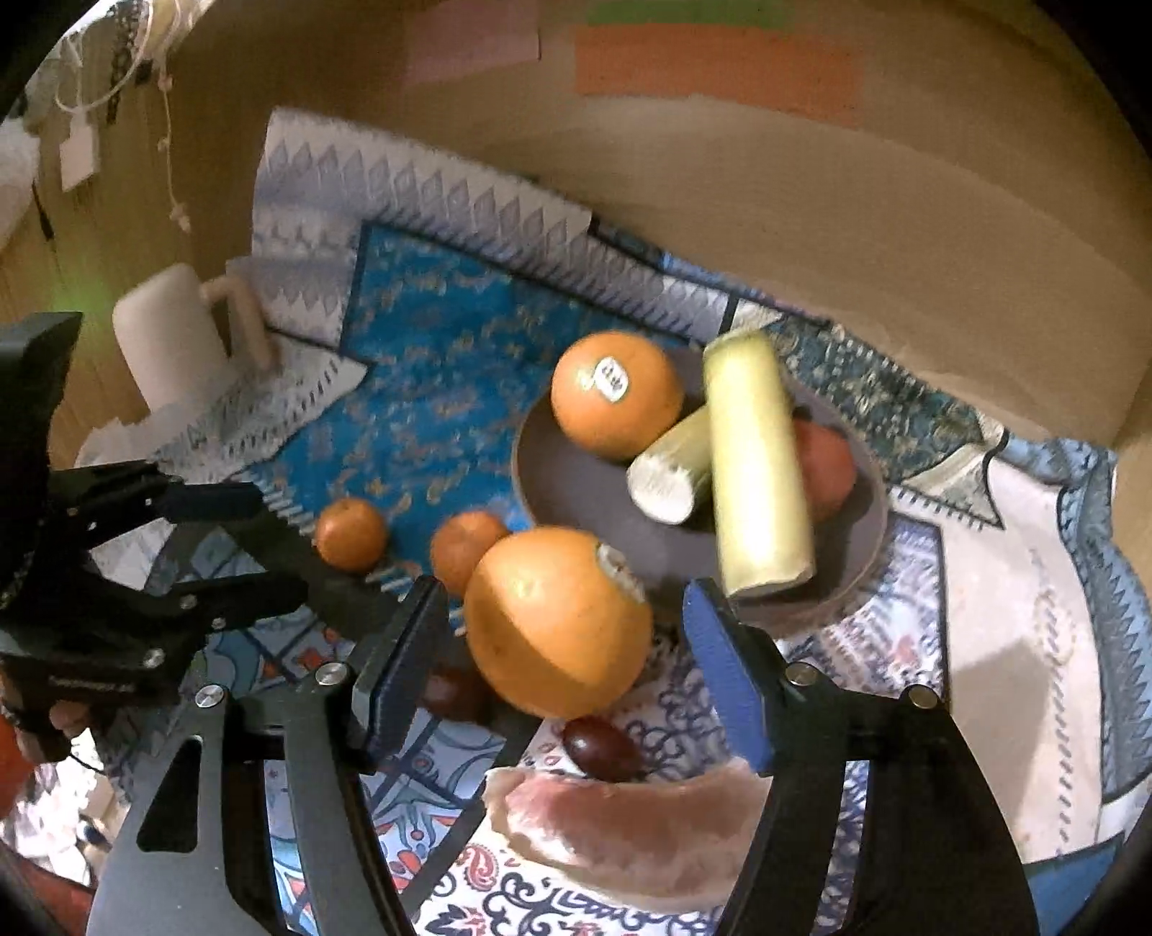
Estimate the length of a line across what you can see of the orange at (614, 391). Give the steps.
Actual size: about 6.2 cm
Opposite edges: (566, 434), (662, 350)
Size in pixels = sqrt((662 - 566)^2 + (434 - 350)^2) = 128 px
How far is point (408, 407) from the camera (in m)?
0.261
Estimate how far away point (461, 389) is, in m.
0.271
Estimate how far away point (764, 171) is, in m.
0.225
